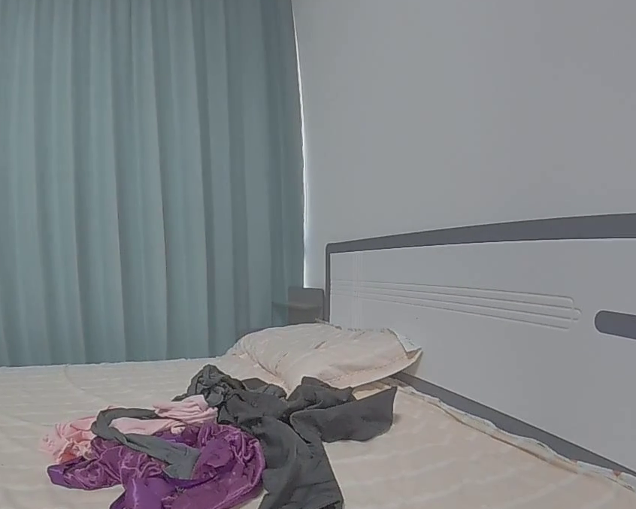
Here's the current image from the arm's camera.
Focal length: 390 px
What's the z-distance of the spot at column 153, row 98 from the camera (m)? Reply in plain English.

It's about 1.76 m away.

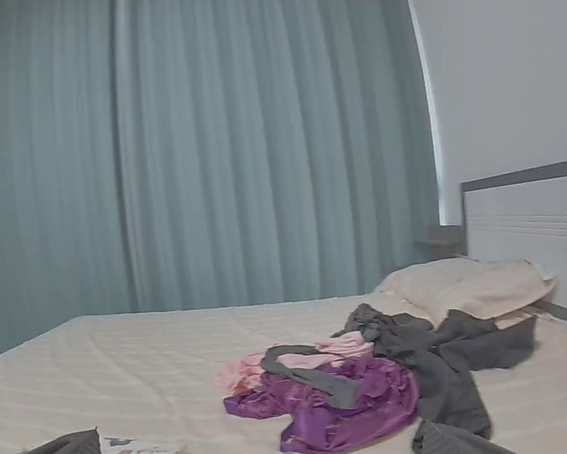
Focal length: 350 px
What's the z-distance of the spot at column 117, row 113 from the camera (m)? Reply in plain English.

It's about 1.90 m away.

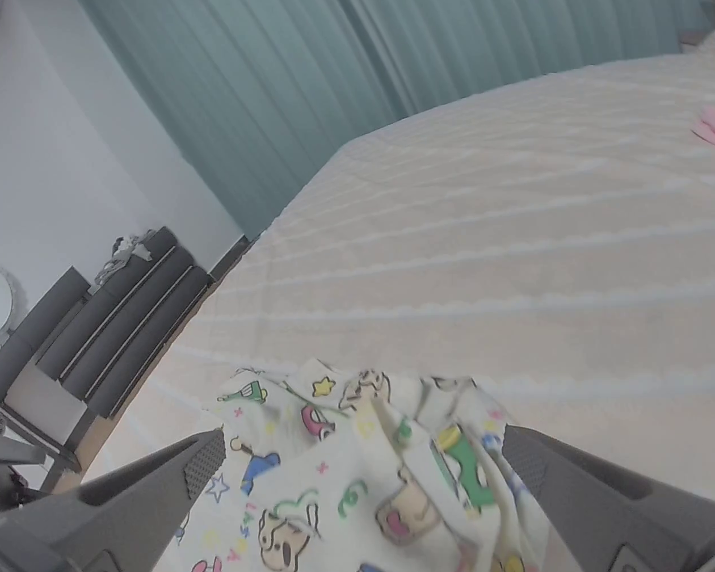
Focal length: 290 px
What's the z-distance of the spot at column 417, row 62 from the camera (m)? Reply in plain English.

It's about 1.14 m away.

